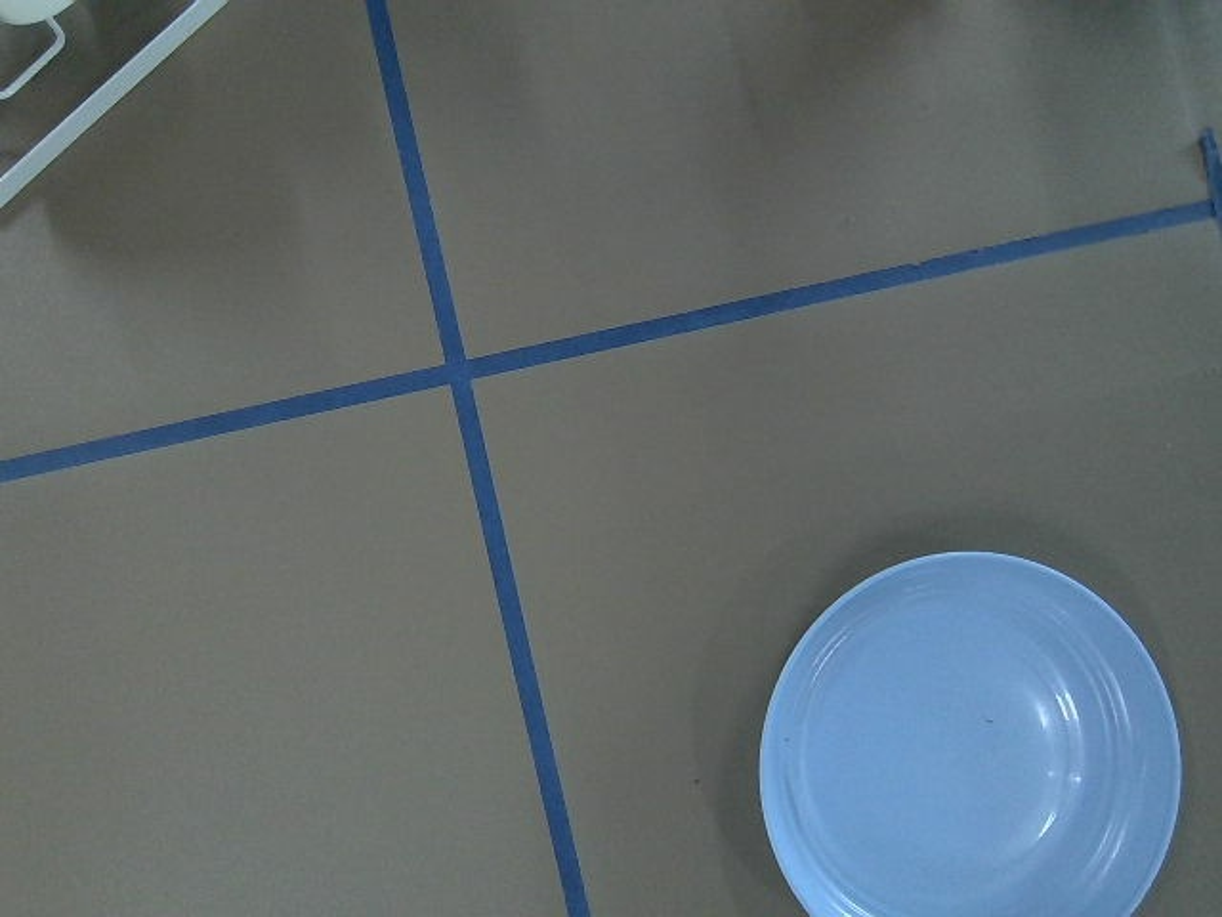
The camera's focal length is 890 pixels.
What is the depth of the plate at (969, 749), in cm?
42.2
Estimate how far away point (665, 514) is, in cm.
43.2
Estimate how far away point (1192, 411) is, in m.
0.449
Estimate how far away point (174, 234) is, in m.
0.425
